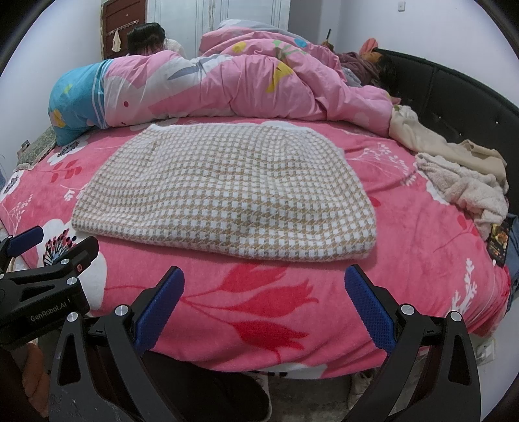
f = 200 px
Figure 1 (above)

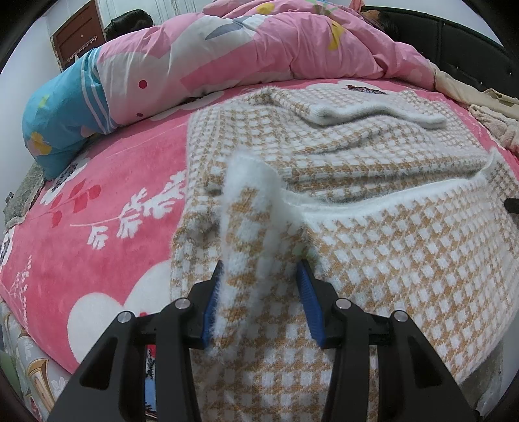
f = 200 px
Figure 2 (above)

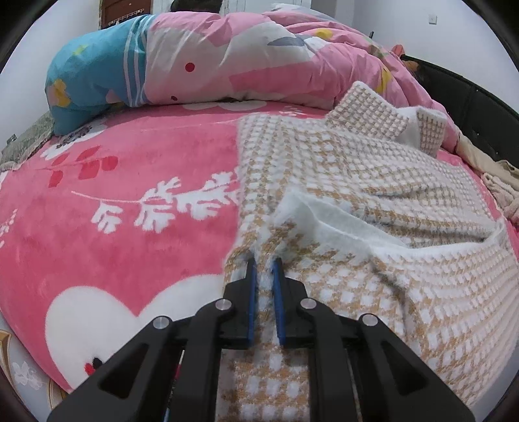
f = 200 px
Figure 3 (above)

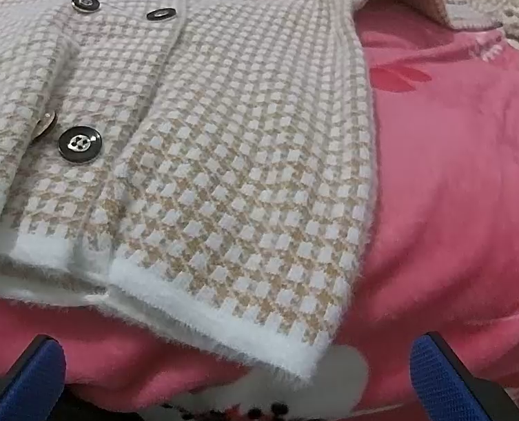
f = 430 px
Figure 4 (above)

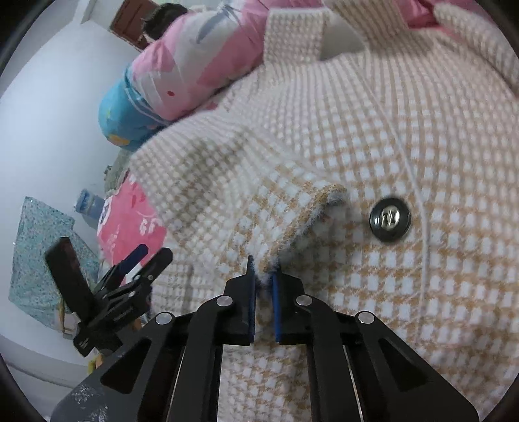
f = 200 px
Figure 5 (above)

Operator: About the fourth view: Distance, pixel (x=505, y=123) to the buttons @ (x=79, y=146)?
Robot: approx. 34.7 cm
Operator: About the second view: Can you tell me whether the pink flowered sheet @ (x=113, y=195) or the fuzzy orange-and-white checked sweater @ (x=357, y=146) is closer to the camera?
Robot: the fuzzy orange-and-white checked sweater
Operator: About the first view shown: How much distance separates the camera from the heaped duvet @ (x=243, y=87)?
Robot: approx. 48.7 cm
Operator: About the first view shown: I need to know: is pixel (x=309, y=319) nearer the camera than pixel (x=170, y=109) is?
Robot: yes
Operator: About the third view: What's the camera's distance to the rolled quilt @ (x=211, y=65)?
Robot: approx. 29.7 cm
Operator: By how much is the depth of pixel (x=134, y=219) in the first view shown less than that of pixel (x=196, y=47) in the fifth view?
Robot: 6.9 cm
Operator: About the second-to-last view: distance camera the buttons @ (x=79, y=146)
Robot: approx. 23.4 cm
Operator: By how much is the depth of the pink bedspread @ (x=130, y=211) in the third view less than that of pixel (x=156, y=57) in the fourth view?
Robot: 14.4 cm
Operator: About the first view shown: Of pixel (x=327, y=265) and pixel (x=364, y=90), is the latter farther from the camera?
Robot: yes
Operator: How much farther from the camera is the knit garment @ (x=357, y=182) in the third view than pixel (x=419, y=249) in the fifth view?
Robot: 5.3 cm
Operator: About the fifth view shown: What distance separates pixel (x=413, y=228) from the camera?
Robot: approx. 11.2 cm
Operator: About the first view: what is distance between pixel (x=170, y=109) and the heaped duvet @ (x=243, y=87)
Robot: approx. 23.0 cm
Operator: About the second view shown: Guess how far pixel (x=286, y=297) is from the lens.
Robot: approx. 10.2 cm
